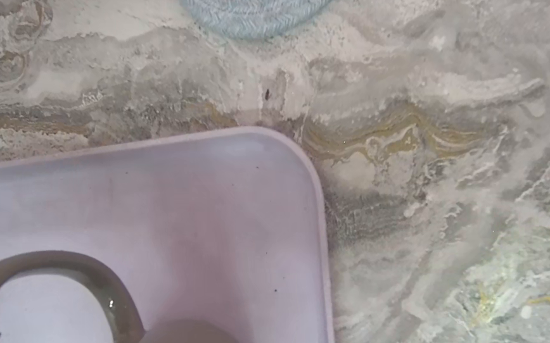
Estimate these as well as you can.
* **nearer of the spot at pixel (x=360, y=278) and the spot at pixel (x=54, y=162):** spot at pixel (x=360, y=278)
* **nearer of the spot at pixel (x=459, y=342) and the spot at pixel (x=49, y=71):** spot at pixel (x=459, y=342)
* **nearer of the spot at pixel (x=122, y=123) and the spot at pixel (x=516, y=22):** spot at pixel (x=516, y=22)
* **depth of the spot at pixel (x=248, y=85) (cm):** 21.6
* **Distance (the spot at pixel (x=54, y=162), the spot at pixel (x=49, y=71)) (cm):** 5.0
